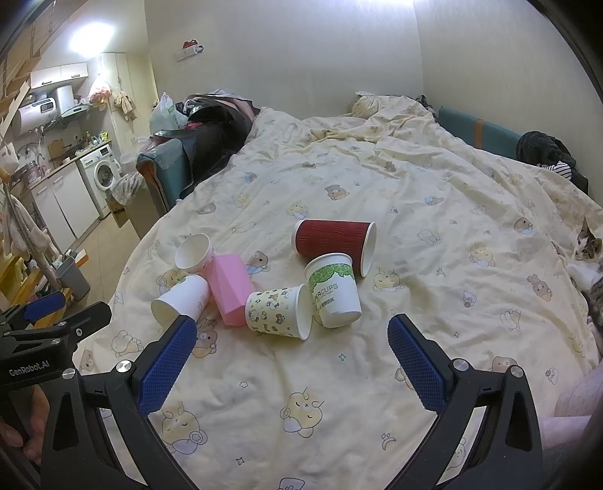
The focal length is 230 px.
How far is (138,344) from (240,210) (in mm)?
383

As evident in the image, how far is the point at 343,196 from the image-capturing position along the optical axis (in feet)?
1.800

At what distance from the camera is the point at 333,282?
285 millimetres

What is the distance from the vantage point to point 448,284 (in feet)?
0.994

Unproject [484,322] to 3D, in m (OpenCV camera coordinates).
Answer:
(0.280, 0.104, 0.238)

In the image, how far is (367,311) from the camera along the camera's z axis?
30.8cm

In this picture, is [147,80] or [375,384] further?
[147,80]

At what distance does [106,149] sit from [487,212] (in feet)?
11.101

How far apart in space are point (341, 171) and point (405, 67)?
1.434m

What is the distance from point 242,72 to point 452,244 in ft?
5.543

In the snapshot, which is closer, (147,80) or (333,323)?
(333,323)

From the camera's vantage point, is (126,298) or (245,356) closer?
(245,356)

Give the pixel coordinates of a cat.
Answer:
(586, 264)

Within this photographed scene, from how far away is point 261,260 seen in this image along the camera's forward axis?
0.414 meters

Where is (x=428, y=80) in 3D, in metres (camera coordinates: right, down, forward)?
(1.023, -1.275, 1.156)

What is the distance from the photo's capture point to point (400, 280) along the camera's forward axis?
0.340 m

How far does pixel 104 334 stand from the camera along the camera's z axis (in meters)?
0.255

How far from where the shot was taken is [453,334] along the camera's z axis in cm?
24.2
